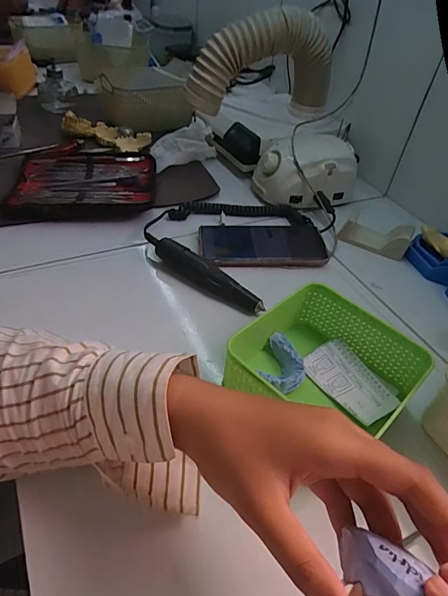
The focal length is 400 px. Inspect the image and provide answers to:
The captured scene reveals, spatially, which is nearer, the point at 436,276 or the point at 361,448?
the point at 361,448

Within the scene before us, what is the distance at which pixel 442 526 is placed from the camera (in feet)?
0.548

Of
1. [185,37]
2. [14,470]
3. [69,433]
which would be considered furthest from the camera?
[185,37]

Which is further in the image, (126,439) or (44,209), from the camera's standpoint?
(44,209)

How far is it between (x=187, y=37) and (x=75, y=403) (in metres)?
1.096

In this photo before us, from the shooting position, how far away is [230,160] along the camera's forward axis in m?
0.683

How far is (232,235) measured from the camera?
0.522m

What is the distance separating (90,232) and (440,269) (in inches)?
17.43

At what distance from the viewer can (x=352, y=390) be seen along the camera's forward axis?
356 millimetres

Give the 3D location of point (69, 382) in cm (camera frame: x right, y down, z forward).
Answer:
(-9.2, 5.0, 23.5)

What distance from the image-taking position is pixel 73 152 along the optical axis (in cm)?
63.1

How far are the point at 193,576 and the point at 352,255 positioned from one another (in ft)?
1.356

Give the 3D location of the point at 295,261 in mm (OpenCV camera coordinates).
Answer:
(88, -44, 489)

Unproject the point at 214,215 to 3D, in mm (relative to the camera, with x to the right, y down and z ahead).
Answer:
(-13, -116, 560)

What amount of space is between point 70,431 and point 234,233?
0.348 meters

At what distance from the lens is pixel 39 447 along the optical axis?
0.250 m

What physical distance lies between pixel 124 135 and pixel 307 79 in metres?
0.315

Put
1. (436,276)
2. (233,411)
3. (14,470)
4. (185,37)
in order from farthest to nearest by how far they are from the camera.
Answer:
1. (185,37)
2. (436,276)
3. (14,470)
4. (233,411)

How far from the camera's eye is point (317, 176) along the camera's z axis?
0.568 m

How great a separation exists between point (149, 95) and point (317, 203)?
36.0 centimetres

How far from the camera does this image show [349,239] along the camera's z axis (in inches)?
21.36

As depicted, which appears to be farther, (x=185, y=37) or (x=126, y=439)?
(x=185, y=37)

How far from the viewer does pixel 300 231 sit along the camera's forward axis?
1.740ft
